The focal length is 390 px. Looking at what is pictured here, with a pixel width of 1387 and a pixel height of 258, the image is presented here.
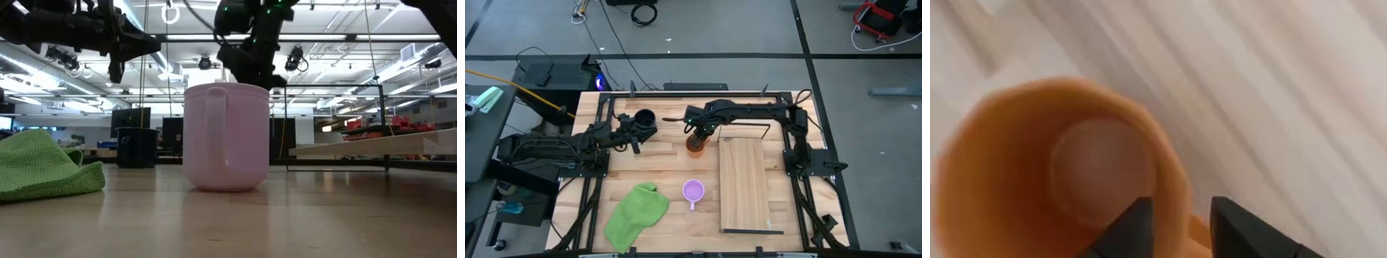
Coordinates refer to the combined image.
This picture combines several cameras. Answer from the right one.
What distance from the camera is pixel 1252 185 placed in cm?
22.2

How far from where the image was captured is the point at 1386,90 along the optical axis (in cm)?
21.9

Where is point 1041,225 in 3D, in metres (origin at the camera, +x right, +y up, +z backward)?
(-0.059, -0.049, -0.194)

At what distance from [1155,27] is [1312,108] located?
10.0cm

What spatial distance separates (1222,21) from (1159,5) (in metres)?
0.037

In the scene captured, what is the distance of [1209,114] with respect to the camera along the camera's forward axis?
0.730ft

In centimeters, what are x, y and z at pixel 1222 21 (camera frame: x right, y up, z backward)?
(3.6, 6.1, -22.2)

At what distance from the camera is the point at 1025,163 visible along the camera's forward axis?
0.193 m

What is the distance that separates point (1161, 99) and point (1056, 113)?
0.202 ft

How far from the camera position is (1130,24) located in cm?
22.3

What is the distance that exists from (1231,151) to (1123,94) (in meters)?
0.071

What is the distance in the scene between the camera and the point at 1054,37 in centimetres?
22.5

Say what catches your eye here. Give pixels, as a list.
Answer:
- handle (1197, 250)

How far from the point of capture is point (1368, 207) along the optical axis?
0.220 meters

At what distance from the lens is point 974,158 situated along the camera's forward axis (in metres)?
0.149
